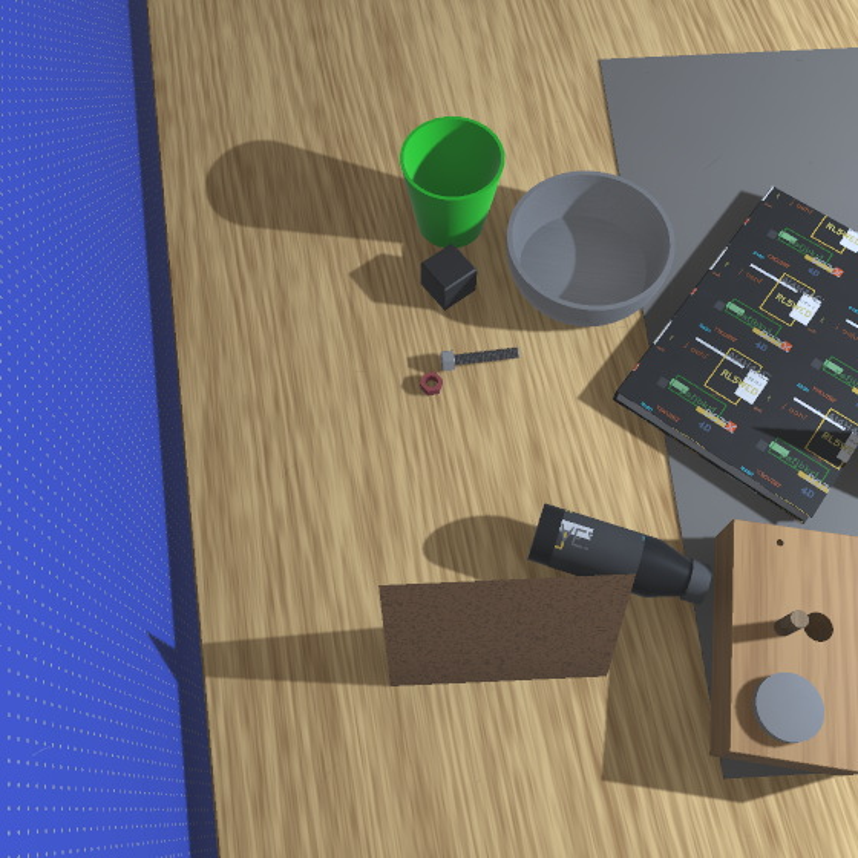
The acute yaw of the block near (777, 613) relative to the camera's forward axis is 10 deg.
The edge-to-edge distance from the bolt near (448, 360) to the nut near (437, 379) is 6 mm.
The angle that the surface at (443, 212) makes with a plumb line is 9 deg.
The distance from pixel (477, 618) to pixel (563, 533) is 100 mm.
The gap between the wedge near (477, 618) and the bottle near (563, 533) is 18 mm.
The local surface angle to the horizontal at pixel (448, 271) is 0 deg.
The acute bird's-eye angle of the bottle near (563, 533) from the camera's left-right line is 19 deg.
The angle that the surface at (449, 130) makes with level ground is 81 deg.
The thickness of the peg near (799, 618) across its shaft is 11 mm.
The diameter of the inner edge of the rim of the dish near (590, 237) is 127 mm.
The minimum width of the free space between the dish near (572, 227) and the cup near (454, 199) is 19 mm.
